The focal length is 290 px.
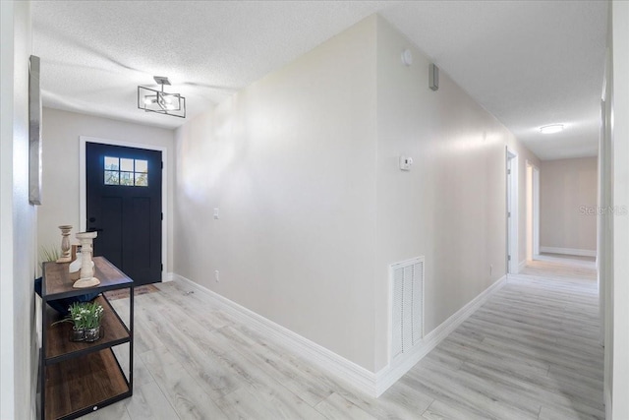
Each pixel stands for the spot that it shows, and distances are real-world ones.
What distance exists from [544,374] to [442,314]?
31.0 inches

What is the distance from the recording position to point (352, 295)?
6.68 ft

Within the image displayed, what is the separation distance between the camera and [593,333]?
9.09ft

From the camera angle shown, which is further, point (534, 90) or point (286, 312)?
point (534, 90)

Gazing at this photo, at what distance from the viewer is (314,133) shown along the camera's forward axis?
229 cm

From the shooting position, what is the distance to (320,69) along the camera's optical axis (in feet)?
7.37

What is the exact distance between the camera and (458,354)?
241cm

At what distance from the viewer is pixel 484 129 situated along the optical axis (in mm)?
3609

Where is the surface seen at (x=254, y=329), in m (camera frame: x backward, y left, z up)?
(-2.85, 0.59, -1.16)

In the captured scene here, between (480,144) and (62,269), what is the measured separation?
4.27 meters

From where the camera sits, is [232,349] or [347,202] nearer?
[347,202]

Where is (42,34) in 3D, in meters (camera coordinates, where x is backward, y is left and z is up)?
(-2.08, 1.93, 1.24)

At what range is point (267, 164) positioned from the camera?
274 centimetres

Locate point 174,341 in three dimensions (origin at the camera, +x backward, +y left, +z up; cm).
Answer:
(-261, 125, -117)

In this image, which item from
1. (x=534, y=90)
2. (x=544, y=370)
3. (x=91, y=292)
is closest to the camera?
(x=91, y=292)

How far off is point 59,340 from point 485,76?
3.90 metres

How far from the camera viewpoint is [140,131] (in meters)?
4.31

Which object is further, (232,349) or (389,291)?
(232,349)

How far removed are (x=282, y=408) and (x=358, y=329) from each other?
669 mm

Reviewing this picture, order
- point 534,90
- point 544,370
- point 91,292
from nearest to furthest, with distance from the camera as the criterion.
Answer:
point 91,292 < point 544,370 < point 534,90

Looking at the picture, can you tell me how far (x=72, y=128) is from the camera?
148 inches

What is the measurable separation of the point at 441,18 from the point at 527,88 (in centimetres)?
172

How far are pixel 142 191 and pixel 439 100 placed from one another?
413 centimetres
